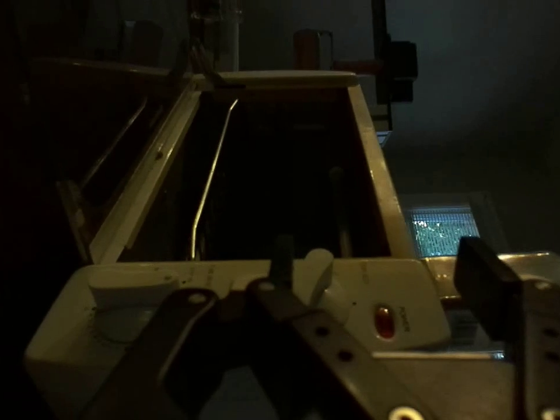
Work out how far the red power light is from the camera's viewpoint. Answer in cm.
18.5
